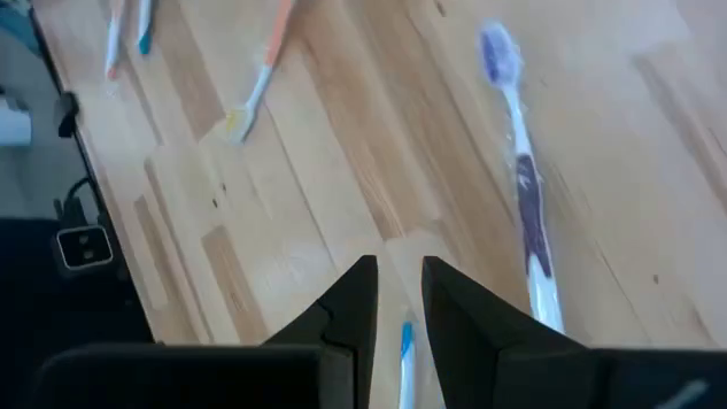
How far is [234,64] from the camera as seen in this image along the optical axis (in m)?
0.291

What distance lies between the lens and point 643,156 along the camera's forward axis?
0.165 meters

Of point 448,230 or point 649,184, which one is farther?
point 448,230

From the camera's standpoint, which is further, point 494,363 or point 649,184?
point 649,184

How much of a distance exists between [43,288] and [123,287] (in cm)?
7.7

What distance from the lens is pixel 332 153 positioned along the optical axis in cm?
25.3

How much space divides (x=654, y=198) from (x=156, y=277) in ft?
1.374

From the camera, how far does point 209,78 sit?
0.308m

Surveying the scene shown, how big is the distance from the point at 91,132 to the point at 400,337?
0.416m

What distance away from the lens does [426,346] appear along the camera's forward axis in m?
0.232

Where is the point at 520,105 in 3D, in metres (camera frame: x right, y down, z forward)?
(0.079, -0.050, 0.186)

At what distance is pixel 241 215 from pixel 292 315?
9.1 cm

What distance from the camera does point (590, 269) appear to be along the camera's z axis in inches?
7.13

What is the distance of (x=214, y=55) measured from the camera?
30.2cm

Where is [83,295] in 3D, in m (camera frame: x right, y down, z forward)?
(-0.319, 0.104, 0.422)

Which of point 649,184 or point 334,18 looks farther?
point 334,18

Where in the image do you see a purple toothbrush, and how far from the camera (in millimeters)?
(519, 171), 189 millimeters

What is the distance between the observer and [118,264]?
0.420m
